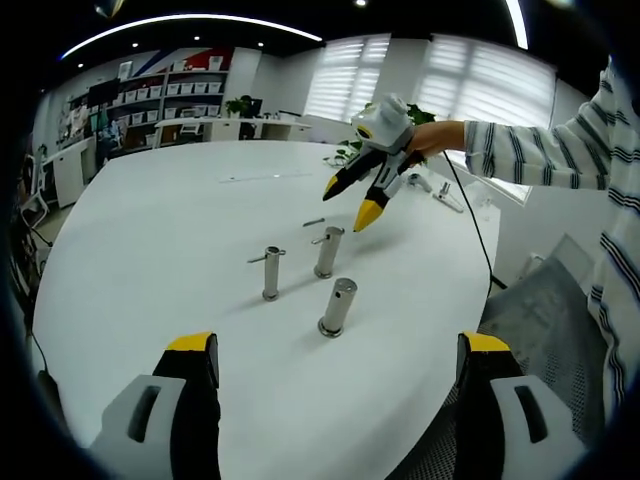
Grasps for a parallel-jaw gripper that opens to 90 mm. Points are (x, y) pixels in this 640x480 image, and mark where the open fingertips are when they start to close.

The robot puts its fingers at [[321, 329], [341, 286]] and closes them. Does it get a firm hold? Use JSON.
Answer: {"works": true}

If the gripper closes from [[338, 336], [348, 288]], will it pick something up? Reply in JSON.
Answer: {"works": true}

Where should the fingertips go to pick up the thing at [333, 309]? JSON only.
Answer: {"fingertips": [[318, 303], [356, 315]]}

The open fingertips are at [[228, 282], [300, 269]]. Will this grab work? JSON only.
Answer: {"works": true}

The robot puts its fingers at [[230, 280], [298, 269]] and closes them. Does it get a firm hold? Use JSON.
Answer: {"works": true}

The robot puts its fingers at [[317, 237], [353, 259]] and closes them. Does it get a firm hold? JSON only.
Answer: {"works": true}

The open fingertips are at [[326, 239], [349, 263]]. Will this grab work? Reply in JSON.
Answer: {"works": true}

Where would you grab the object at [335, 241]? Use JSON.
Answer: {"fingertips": [[293, 249], [357, 256]]}

